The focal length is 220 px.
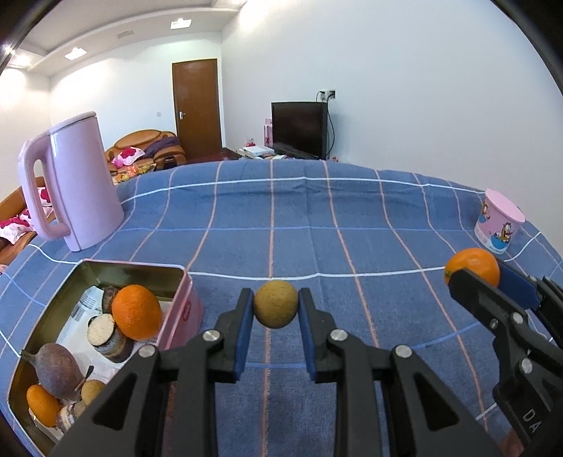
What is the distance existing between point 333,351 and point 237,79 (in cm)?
363.9

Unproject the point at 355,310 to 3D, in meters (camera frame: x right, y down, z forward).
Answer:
(0.071, 0.063, 0.175)

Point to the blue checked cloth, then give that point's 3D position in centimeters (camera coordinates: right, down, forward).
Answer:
(299,217), at (3.4, -3.2, 29.8)

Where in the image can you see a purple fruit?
[58,369]

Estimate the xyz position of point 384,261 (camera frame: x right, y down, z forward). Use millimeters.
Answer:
(127, 24, 227)

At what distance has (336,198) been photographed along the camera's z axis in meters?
0.312

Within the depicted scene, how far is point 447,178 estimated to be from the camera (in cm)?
80.4

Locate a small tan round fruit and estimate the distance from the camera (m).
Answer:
(276, 304), 0.104 m

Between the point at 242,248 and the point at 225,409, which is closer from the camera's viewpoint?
the point at 225,409

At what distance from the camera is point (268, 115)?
86.89 inches

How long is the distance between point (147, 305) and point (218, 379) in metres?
0.106

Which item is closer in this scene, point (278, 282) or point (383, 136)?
point (278, 282)

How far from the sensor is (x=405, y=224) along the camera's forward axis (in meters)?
0.292

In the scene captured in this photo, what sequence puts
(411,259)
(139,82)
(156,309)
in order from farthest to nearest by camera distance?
(139,82)
(411,259)
(156,309)

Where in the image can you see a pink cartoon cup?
(498, 221)

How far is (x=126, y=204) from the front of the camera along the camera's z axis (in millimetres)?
345

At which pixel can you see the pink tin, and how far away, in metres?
(187,299), 0.143 metres

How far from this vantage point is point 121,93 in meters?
2.364

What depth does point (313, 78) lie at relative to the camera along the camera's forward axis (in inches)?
54.51

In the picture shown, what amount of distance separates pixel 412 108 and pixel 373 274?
1165mm

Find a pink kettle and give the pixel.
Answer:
(81, 186)

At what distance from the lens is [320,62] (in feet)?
4.064
